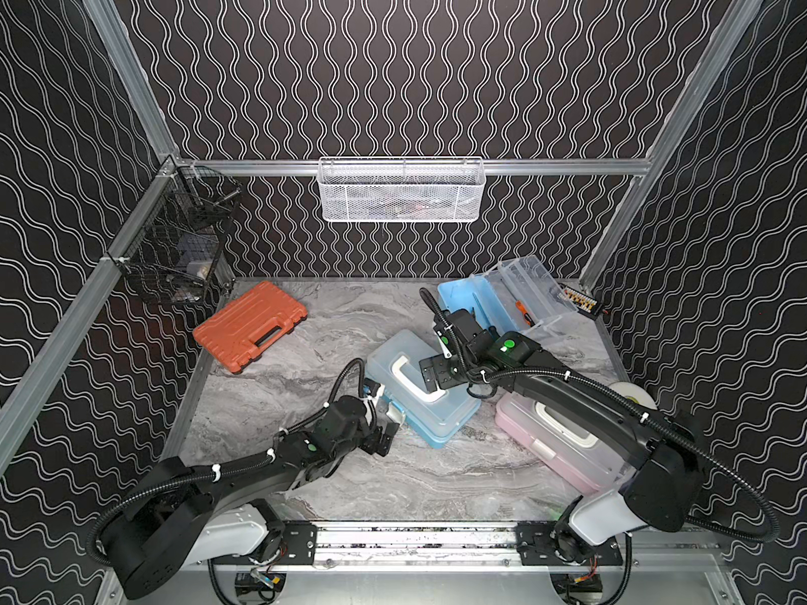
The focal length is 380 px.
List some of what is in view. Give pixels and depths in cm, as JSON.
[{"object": "orange screwdriver in tray", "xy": [521, 306], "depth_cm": 102.8}, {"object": "red plastic tool case", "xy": [247, 328], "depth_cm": 104.0}, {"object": "screwdriver bit holder box", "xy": [577, 299], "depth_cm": 115.1}, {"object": "black wire basket", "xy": [180, 264], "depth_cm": 86.1}]
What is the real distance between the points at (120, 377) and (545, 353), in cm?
80.7
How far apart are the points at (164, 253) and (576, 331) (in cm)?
113.5
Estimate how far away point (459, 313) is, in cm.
61.3
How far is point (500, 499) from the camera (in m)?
0.817
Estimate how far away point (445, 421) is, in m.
0.794
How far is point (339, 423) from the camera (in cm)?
64.5
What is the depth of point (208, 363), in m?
1.033
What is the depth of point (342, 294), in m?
1.195
